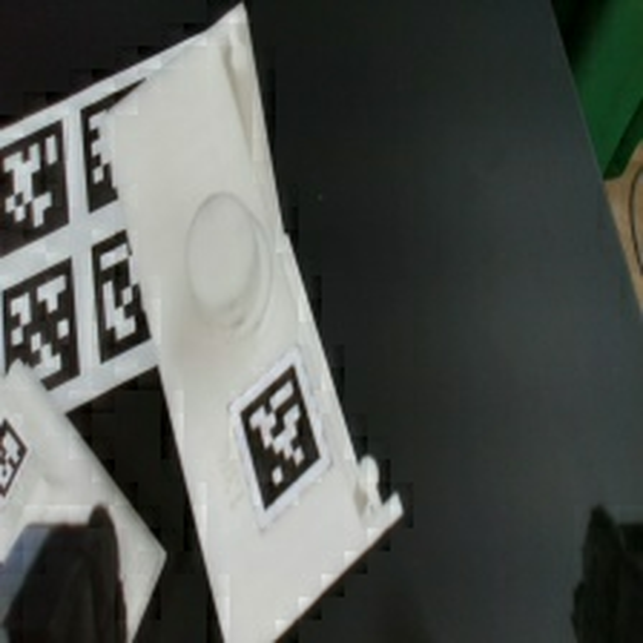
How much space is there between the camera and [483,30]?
326 mm

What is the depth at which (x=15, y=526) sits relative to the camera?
0.265 m

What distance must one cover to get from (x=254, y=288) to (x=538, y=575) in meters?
0.211

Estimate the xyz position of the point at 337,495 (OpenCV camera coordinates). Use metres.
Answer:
(0.004, 0.031, 0.141)

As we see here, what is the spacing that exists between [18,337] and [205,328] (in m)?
0.217

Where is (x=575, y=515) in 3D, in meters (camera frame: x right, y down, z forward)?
(0.146, 0.065, 0.266)

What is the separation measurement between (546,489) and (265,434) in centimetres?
19.8

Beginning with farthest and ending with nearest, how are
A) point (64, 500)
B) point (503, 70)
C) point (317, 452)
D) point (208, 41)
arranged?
point (503, 70), point (64, 500), point (208, 41), point (317, 452)

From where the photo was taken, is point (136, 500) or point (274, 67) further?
point (274, 67)

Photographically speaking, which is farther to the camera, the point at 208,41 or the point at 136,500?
the point at 136,500

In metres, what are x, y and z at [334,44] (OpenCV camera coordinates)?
(0.006, -0.111, 0.328)

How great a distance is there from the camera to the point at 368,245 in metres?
0.300

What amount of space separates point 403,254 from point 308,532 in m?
0.179

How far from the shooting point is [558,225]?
298mm

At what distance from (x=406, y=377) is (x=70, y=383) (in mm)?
214

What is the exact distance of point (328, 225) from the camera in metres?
0.304

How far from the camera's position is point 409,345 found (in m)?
0.288

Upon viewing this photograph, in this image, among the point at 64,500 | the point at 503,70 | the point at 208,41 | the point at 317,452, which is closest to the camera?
the point at 317,452

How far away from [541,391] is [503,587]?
7.1cm

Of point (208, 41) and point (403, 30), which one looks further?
point (403, 30)

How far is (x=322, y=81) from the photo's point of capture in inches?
12.73

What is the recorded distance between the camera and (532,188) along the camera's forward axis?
0.303 meters

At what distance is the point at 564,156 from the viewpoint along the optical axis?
1.004 ft
